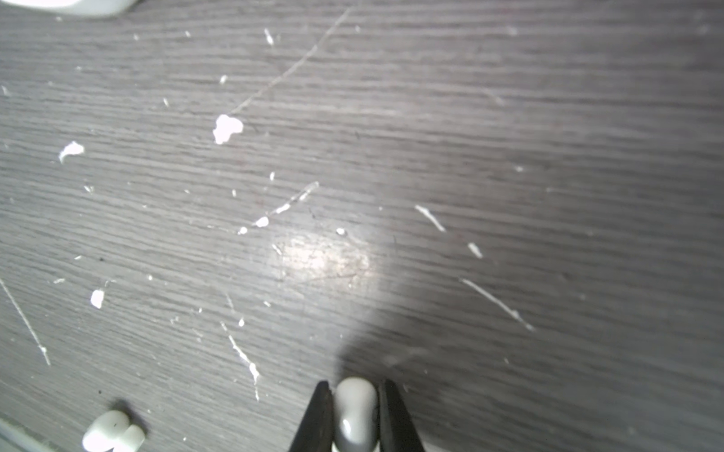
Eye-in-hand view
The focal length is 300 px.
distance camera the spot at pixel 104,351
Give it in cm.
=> 14 cm
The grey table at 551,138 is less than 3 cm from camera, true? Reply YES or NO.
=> NO
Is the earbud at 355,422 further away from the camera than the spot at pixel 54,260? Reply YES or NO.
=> NO
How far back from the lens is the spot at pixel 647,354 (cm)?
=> 7 cm
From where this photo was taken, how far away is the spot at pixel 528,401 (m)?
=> 0.08 m
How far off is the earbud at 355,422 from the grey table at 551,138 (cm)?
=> 8 cm
